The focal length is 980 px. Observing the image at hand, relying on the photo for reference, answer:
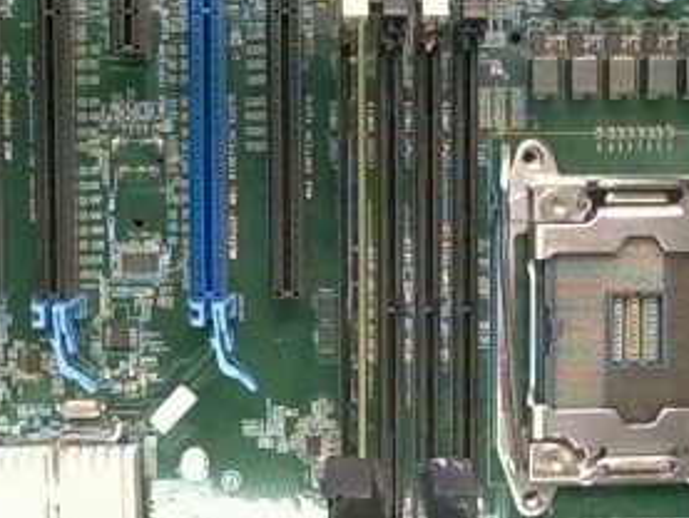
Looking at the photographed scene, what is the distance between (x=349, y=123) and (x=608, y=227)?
75 mm

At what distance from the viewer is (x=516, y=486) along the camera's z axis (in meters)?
0.275

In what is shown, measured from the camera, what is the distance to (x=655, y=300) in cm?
27.1

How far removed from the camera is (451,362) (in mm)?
270

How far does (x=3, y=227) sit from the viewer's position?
26.2 centimetres

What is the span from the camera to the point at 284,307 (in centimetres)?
26.8

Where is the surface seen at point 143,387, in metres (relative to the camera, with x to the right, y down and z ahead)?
(-0.055, 0.035, 0.268)

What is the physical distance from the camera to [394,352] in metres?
0.268

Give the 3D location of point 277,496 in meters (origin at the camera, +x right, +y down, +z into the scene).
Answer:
(-0.019, 0.065, 0.273)

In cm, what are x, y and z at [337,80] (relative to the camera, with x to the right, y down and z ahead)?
(-0.2, -4.8, 26.3)

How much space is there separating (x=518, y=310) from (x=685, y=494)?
70 mm

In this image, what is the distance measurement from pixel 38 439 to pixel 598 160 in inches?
6.72

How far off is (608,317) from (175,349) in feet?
0.387

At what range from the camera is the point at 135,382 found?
0.268 meters

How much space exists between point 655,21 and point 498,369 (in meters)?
0.104

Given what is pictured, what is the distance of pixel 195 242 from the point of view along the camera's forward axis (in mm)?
255

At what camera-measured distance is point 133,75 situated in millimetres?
260

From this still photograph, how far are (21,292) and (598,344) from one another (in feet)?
0.517
